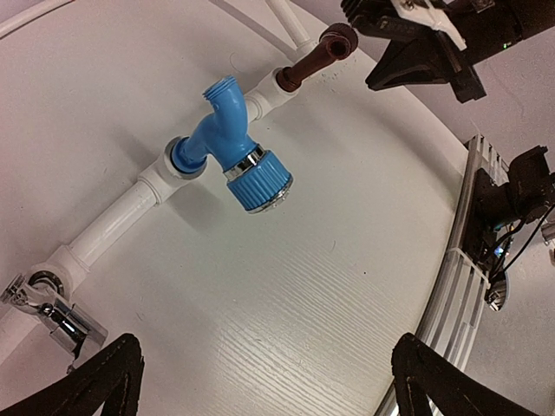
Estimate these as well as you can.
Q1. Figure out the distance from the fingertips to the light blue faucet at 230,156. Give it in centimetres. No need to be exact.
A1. 12 centimetres

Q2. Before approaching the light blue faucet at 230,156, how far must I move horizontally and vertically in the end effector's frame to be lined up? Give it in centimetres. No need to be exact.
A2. 3 centimetres left; 4 centimetres up

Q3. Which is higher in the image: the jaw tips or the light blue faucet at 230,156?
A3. the light blue faucet at 230,156

